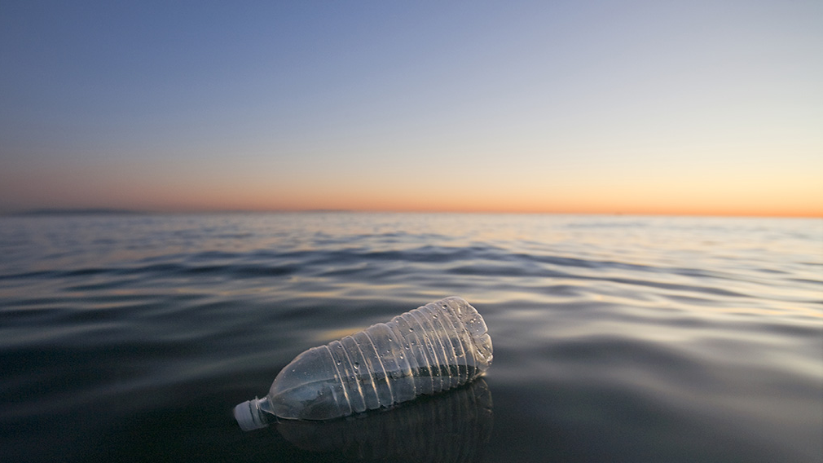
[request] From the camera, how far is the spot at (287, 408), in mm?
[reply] 297 millimeters
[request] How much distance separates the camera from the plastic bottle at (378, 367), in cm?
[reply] 33.2 centimeters
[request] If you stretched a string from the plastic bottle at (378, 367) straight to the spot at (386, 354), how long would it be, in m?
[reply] 0.013 meters
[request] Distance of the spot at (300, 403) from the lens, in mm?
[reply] 301 millimeters
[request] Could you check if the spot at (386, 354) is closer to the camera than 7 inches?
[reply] no
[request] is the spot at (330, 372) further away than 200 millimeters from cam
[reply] yes
